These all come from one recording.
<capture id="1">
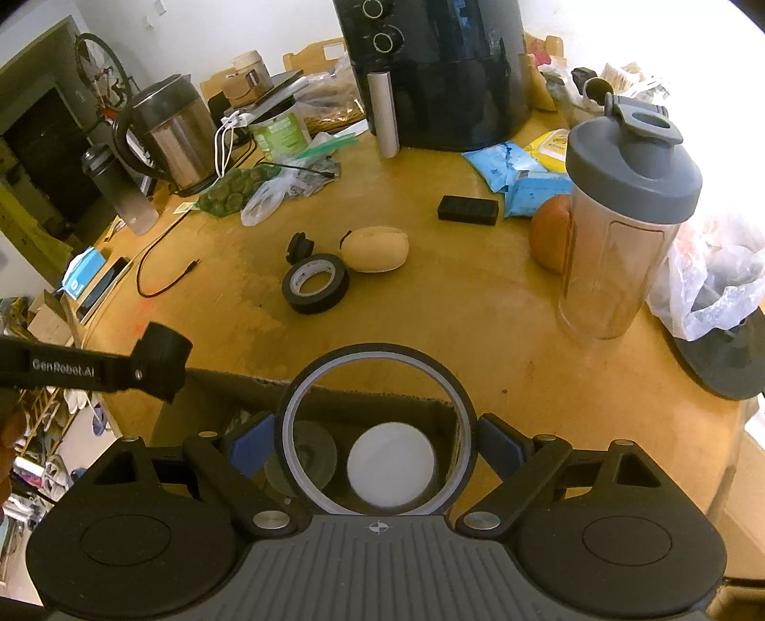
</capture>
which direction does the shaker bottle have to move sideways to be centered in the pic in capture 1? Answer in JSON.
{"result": "right"}
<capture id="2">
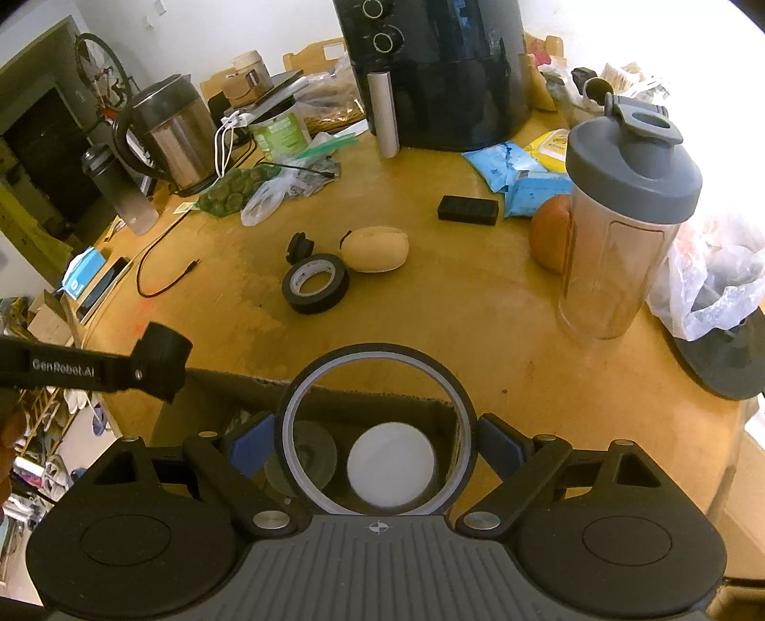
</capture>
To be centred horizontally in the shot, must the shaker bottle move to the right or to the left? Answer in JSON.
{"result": "right"}
